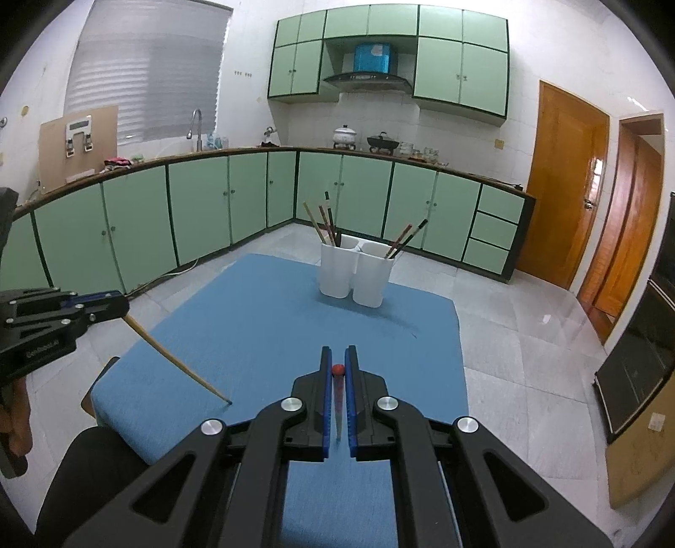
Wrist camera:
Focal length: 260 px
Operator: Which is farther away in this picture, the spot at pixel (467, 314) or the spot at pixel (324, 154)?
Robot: The spot at pixel (324, 154).
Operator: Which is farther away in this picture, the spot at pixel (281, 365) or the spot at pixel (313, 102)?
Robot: The spot at pixel (313, 102).
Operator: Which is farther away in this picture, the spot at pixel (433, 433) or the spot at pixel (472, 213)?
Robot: The spot at pixel (472, 213).
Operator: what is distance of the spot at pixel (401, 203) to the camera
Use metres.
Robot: Approx. 2.05 m.
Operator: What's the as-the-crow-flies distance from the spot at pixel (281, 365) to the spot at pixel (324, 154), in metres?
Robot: Approx. 2.19 m.
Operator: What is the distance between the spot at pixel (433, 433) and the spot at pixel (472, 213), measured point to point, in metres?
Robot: Approx. 2.12 m.
